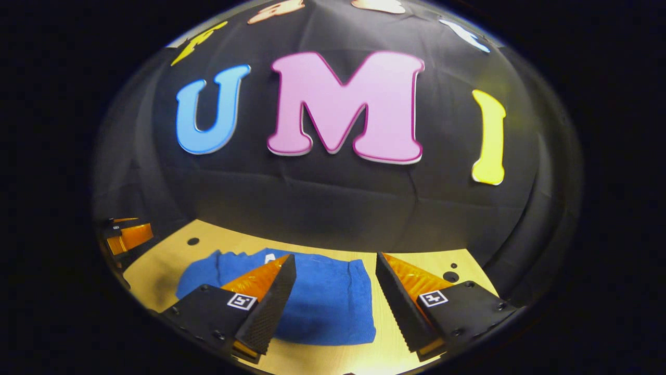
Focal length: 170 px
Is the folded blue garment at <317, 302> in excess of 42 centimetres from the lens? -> No.
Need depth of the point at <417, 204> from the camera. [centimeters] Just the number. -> 39.1
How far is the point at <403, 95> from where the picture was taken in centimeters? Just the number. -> 27.9
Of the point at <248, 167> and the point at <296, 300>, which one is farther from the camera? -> point at <248, 167>
